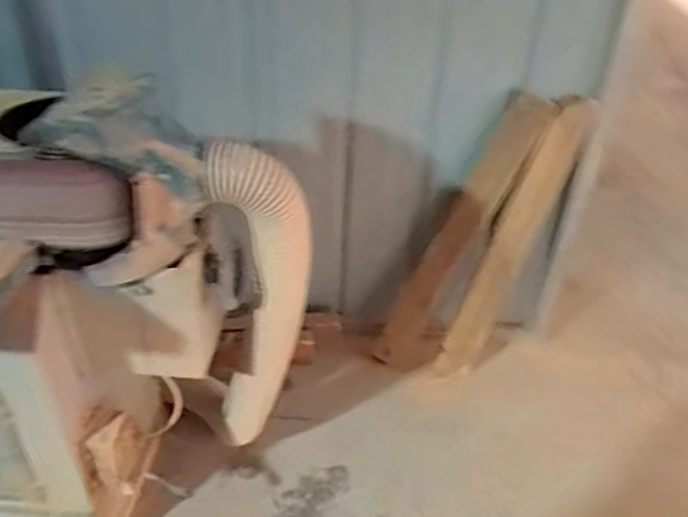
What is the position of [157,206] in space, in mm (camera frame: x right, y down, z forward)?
(-333, -93, 1142)

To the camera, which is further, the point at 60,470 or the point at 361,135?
the point at 361,135

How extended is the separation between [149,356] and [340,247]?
0.913m

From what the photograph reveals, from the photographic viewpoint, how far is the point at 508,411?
1.856 m

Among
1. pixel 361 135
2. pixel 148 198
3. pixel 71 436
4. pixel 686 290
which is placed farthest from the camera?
pixel 686 290

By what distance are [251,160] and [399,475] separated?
0.989 meters

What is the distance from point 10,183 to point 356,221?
1.180 meters

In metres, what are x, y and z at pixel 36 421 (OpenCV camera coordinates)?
(-0.595, 0.314, 1.235)

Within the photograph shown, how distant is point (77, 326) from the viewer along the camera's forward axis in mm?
1216

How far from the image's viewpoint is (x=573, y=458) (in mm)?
1730

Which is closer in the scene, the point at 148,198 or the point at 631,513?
the point at 148,198

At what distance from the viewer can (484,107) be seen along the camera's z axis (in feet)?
6.022

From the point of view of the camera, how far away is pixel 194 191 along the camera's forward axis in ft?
3.791

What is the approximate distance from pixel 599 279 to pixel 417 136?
920 mm

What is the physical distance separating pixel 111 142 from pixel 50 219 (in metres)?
0.179

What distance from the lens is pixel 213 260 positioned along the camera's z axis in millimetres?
1273

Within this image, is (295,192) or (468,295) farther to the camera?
(468,295)

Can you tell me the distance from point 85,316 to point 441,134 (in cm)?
113.1

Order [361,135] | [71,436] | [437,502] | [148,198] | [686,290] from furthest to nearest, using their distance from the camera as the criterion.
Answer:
[686,290], [361,135], [437,502], [71,436], [148,198]

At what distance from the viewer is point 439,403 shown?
188.3cm

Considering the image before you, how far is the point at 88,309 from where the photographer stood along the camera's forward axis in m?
1.200

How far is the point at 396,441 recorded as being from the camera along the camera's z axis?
5.856 feet

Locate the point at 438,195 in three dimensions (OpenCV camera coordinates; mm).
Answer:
(285, -189, 1923)
